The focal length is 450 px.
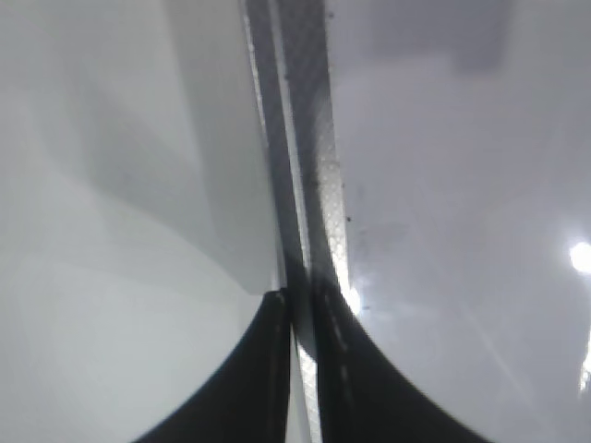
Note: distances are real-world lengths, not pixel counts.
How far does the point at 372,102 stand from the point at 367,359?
65mm

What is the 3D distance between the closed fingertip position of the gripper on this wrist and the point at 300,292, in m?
0.014

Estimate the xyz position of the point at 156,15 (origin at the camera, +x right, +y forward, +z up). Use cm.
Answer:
(-3.1, 10.3, 4.3)

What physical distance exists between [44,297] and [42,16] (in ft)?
0.250

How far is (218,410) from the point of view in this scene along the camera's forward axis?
6.9 centimetres

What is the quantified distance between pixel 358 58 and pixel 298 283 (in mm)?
62

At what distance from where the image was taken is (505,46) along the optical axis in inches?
4.59

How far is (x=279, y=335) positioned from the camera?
9.3 cm

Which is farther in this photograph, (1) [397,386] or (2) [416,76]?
(2) [416,76]

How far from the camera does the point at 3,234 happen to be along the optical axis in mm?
122

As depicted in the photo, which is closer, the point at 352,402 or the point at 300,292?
the point at 352,402

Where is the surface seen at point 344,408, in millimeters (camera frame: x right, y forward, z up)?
(8, 70, -31)

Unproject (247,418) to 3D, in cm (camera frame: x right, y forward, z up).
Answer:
(-0.7, 6.7, -3.1)

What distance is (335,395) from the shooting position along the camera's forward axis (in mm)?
75

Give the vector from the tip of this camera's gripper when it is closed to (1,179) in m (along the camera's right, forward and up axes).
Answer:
(-0.077, -0.005, 0.042)

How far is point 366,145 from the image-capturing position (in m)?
0.122

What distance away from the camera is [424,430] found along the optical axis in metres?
0.064

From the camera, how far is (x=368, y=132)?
12.1 cm

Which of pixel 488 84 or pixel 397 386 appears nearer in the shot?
pixel 397 386

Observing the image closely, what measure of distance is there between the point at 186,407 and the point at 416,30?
3.81 inches

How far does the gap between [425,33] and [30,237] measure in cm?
11.5

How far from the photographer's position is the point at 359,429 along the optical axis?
0.064 meters

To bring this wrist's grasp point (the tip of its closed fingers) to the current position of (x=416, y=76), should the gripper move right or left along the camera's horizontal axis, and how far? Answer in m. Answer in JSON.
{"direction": "right", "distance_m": 0.028}
